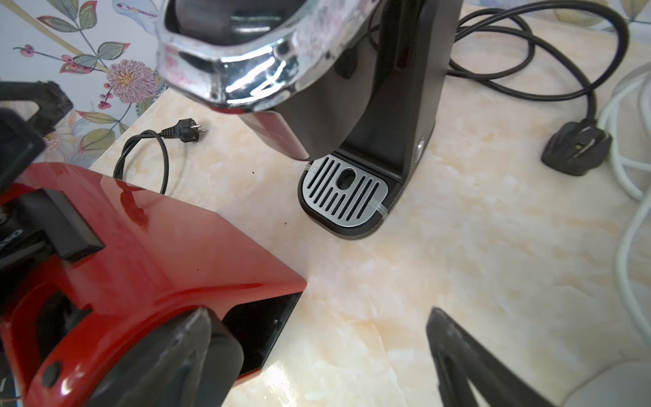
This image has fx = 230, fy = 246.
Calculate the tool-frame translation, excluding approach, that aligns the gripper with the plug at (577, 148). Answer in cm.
right: 25.0; up: 2.7
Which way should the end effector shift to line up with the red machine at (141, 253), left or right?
left
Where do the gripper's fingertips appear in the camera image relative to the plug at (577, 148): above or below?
below
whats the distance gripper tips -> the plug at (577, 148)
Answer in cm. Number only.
29.5
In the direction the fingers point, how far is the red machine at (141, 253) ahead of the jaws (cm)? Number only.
4.0
